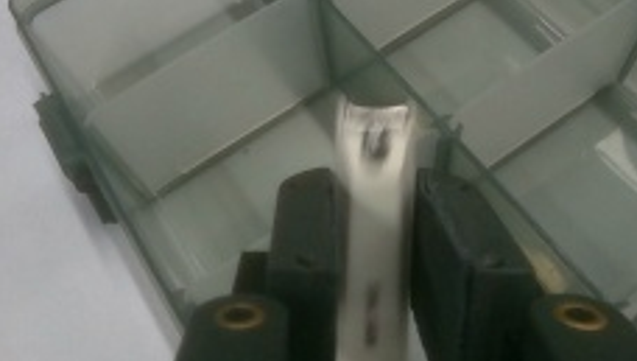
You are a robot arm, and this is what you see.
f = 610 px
Please report the distance between the lens and the spot at (x=188, y=284).
=> ~155 millimeters.
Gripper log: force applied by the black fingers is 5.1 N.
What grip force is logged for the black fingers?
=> The logged grip force is 5.1 N.
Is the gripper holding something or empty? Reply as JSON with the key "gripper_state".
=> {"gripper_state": "holding something"}
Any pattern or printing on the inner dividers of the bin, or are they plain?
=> The dividers look plain, with no pattern or printing on them.
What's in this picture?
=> Two black gripper fingers hold a silver nail clipper over a clear plastic box split into compartments, on a pale surface.
How much distance separates the camera from the spot at (x=431, y=337)?
=> ~83 millimeters.
